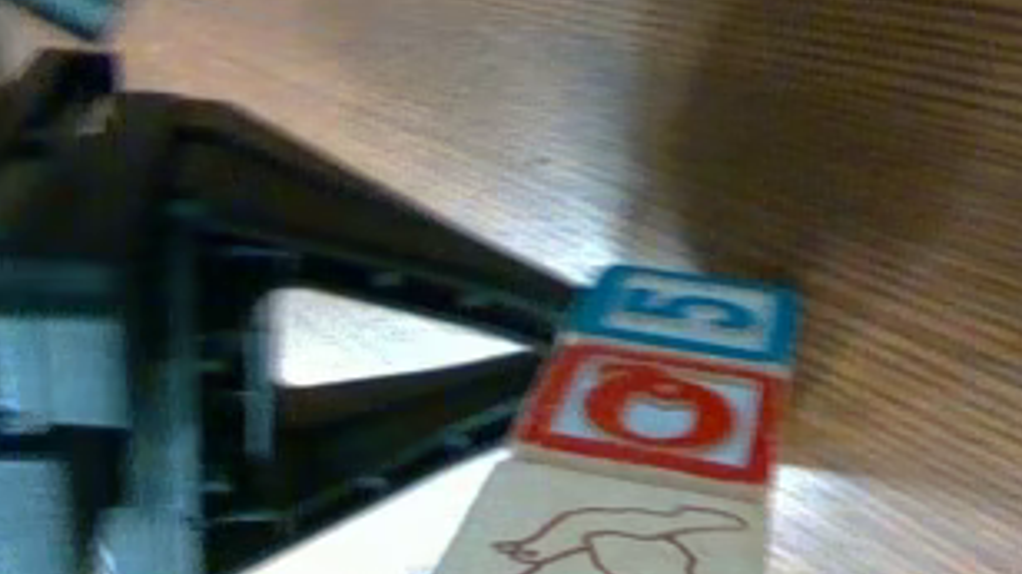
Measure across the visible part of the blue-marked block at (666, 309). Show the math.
Real span ≈ 3.1 cm
Endpoints: (586, 298), (796, 328)
Apparent span = √((796 − 586)² + (328 − 298)²) = 212 px
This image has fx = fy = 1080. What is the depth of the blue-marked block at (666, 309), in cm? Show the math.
Depth = focal length × real span ÷ apparent span = 1080 × 3.1 ÷ 212 = 15.8 cm
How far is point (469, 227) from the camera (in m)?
0.241
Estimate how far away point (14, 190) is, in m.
0.133
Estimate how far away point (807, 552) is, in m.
0.174
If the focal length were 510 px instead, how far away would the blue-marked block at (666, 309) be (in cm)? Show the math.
Depth = focal length × real span ÷ apparent span = 510 × 3.1 ÷ 212 = 7.5 cm
